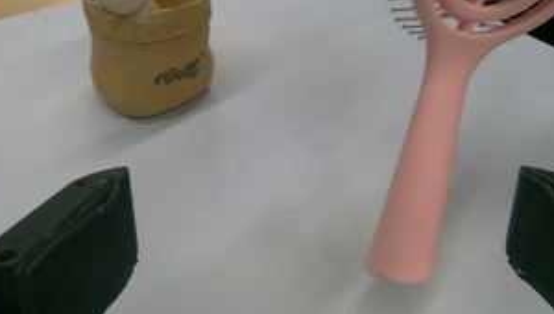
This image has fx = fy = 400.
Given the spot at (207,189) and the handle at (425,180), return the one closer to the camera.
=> The handle at (425,180)
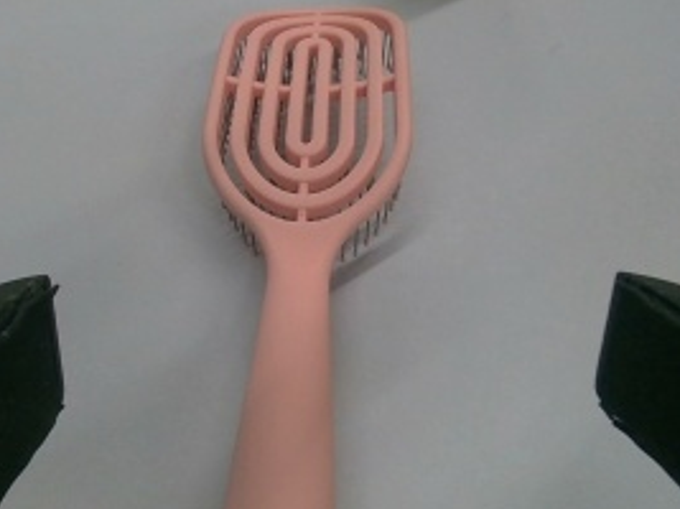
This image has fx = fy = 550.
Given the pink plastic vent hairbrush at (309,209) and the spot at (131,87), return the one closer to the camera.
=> The pink plastic vent hairbrush at (309,209)
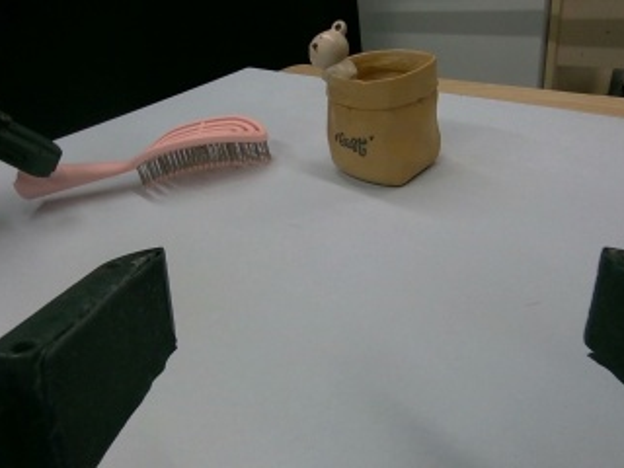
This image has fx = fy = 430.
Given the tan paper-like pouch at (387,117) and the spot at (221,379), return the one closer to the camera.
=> The spot at (221,379)
